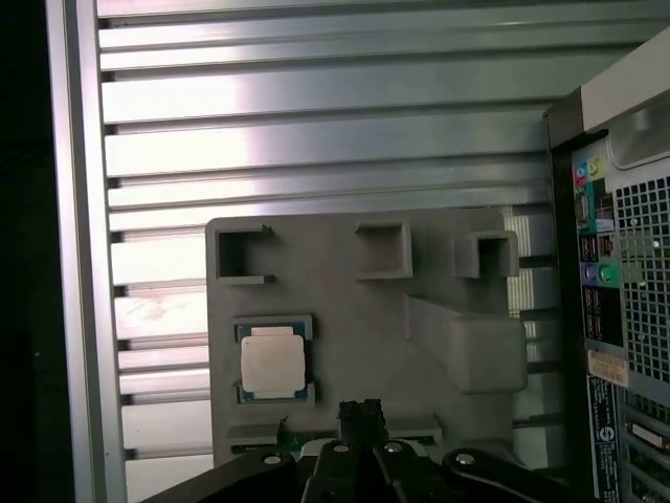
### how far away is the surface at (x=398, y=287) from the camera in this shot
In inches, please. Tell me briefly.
11.9 in from the camera.

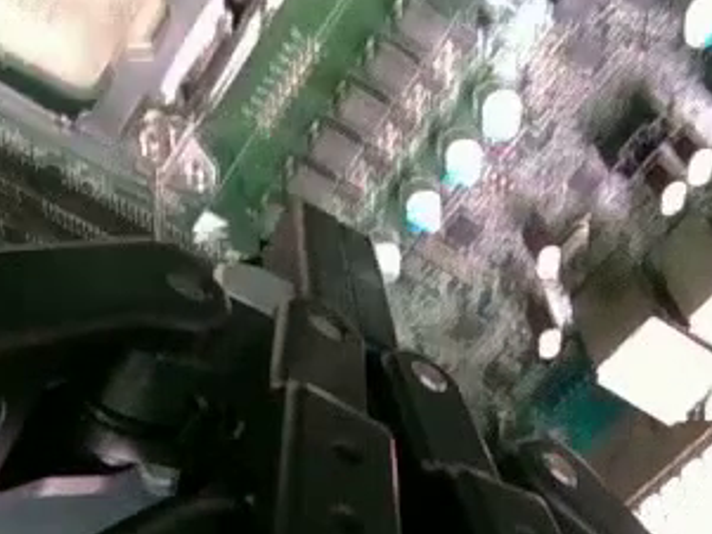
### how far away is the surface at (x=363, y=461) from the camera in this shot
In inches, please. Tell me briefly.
3.7 in from the camera.

